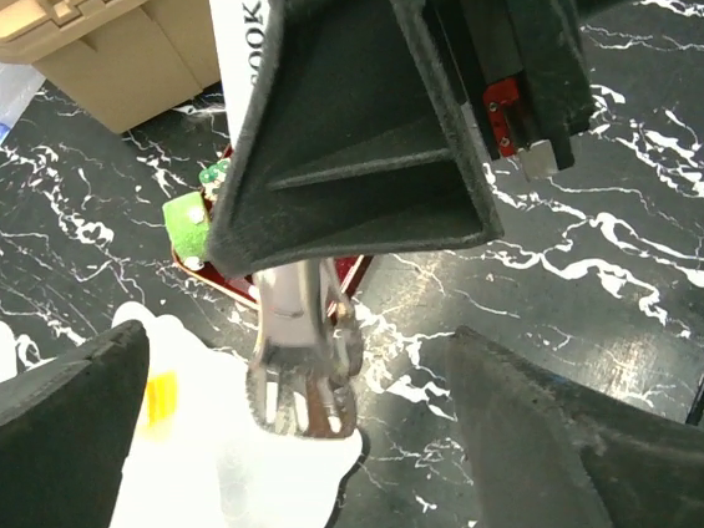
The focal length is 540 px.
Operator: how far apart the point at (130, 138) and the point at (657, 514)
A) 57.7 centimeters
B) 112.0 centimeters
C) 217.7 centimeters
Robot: A)
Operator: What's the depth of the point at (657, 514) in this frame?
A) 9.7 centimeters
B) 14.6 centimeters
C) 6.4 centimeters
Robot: C)
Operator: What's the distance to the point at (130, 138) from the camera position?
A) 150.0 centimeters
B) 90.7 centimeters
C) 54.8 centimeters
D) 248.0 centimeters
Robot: C)
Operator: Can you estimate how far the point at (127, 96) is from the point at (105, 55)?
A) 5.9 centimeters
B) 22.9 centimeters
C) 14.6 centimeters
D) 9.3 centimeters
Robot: A)
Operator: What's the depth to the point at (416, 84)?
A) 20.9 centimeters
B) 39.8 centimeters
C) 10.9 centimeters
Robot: C)
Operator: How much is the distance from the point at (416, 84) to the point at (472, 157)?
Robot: 1.9 centimeters.
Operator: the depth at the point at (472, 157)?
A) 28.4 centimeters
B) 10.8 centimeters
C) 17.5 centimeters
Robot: B)
